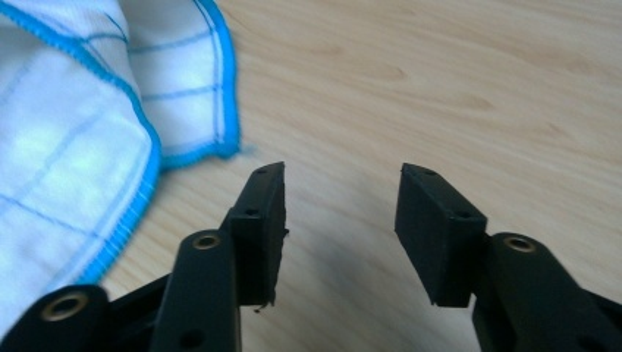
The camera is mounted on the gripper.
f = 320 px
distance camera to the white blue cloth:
17 cm.
